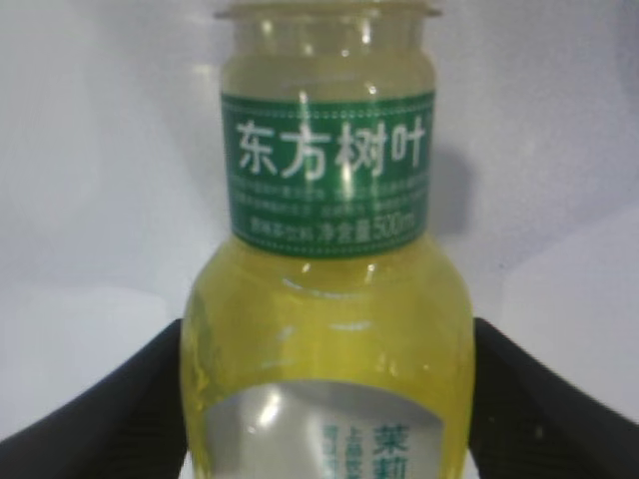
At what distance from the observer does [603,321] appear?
14.6 centimetres

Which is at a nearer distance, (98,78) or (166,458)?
(166,458)

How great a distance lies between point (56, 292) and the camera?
0.500 feet

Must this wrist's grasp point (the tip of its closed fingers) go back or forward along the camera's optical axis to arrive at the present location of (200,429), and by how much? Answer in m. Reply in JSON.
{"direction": "back", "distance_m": 0.028}

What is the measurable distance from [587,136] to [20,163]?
0.151 metres

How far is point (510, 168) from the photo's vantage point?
12.9 cm

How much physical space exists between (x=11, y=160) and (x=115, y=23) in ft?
0.162

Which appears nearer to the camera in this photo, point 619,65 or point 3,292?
point 619,65

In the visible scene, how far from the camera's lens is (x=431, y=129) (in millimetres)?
123

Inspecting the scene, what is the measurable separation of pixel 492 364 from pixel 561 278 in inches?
2.27

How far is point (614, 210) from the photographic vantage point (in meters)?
0.132

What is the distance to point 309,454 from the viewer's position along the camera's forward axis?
0.085 m

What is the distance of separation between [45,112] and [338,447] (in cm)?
11.1

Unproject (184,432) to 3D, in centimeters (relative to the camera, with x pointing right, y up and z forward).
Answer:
(-2.9, -4.5, 10.5)

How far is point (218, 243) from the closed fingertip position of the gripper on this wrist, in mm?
46

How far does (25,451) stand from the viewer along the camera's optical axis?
6.7 centimetres

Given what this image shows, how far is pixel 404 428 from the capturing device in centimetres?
8.6

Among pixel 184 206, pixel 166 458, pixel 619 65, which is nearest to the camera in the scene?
pixel 166 458

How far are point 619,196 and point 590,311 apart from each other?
0.118 feet

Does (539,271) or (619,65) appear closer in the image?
(619,65)

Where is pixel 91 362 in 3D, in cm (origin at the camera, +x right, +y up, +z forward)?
(-7.5, -4.6, 16.3)

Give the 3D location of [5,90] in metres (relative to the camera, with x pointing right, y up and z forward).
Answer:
(-0.082, 0.035, 0.129)

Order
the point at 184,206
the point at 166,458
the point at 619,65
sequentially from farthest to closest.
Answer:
the point at 184,206
the point at 619,65
the point at 166,458

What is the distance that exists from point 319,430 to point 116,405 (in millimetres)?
34

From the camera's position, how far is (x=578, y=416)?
0.077 metres

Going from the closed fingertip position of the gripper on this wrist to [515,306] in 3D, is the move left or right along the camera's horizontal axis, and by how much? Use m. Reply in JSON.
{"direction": "right", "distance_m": 0.055}

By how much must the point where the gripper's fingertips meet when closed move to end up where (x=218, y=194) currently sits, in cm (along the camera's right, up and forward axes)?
(-3.1, 4.0, 1.6)
